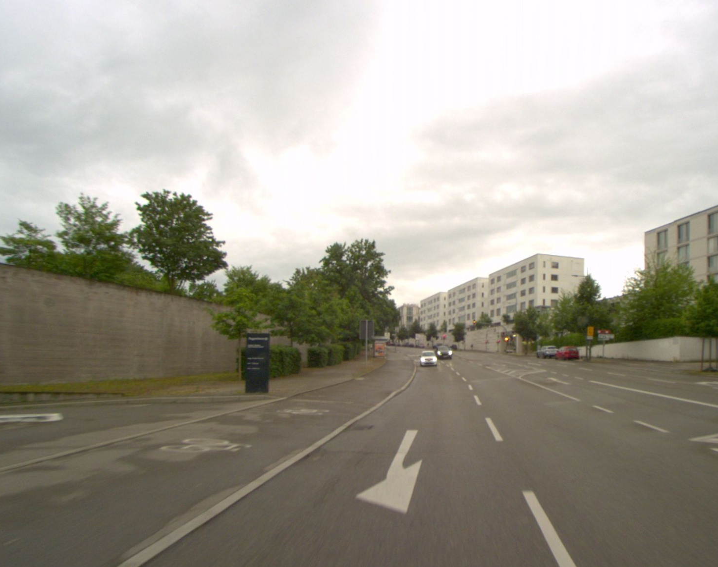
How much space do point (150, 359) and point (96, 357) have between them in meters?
2.71

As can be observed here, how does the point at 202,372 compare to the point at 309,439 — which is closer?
the point at 309,439

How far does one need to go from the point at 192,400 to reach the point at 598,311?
39704mm

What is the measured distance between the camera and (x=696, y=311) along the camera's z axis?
929 inches

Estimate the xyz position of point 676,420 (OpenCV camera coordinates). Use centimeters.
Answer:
(746, 313, 913)

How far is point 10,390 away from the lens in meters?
18.5

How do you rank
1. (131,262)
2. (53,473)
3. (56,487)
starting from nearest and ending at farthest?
(56,487) → (53,473) → (131,262)

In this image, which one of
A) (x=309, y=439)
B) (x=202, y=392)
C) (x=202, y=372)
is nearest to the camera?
(x=309, y=439)

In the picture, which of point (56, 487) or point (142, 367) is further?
point (142, 367)

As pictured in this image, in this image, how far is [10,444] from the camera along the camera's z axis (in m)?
8.68

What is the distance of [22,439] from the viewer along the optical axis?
9.13 meters

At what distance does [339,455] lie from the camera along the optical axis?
7426 mm

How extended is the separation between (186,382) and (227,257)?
10.3 metres

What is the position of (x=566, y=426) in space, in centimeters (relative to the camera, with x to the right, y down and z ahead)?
(467, 316, 906)

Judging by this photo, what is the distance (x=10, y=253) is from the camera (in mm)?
29393

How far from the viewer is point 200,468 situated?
668cm

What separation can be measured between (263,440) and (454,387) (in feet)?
46.7

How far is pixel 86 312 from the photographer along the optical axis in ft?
73.5

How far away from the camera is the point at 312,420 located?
1120 centimetres

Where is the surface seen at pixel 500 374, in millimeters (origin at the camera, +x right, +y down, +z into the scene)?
(9591, 6093, 28449)

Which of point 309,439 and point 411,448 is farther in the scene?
point 309,439

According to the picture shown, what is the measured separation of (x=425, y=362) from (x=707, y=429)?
1439 inches

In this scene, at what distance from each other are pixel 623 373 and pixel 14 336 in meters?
30.6
